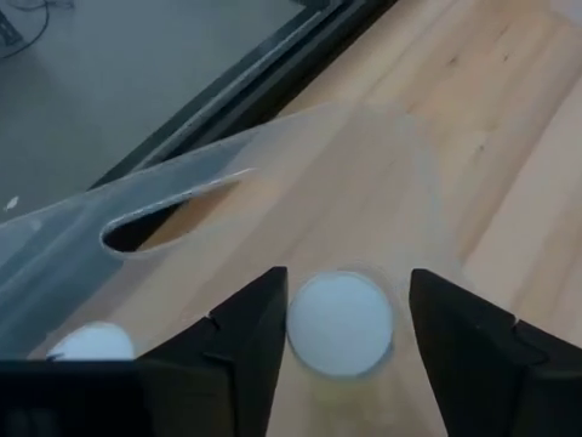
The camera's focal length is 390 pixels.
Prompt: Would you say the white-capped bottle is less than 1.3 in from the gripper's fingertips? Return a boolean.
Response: True

